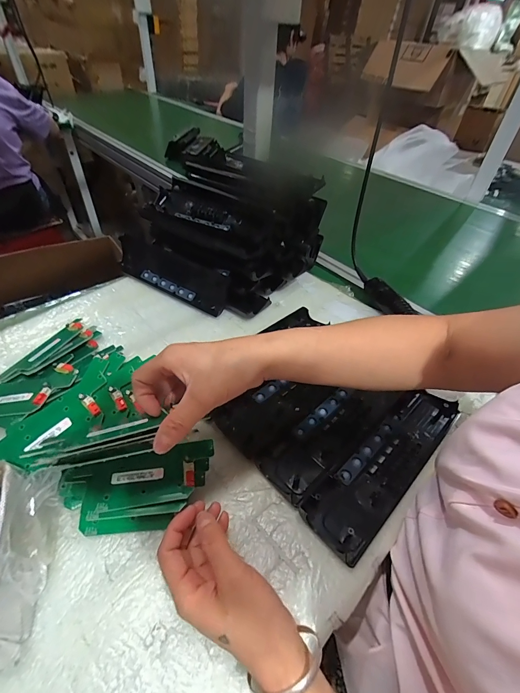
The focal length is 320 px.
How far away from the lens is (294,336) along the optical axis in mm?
285

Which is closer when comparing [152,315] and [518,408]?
[518,408]

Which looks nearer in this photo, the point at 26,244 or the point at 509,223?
the point at 509,223

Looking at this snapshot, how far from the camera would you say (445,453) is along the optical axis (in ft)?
0.852

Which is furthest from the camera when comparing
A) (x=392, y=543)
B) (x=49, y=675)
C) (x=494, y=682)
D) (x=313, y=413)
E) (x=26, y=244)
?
(x=26, y=244)

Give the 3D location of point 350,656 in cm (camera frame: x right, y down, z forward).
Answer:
(9.7, 33.0, 34.3)

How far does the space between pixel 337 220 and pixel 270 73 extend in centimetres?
39.6

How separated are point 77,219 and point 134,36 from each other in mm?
1171

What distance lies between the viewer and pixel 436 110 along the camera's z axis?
7.119 ft

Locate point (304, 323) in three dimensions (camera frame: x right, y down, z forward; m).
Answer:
(0.073, -0.038, 0.534)

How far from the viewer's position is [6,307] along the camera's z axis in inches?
45.65

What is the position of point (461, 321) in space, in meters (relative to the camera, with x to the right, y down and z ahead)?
(0.193, -0.024, 0.309)

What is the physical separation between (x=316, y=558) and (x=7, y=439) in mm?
328

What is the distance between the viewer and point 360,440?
1.274ft

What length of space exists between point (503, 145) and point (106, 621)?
1.396 meters

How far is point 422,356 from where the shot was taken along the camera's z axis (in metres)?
0.319

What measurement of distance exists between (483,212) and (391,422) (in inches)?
35.62

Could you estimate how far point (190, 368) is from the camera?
26.7 centimetres

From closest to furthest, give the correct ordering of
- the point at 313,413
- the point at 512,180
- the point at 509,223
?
1. the point at 313,413
2. the point at 509,223
3. the point at 512,180

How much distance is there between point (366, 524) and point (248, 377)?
7.94 inches

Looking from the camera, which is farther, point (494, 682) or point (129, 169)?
point (129, 169)

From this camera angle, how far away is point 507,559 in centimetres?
16.5

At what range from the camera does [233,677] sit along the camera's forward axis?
0.247 metres
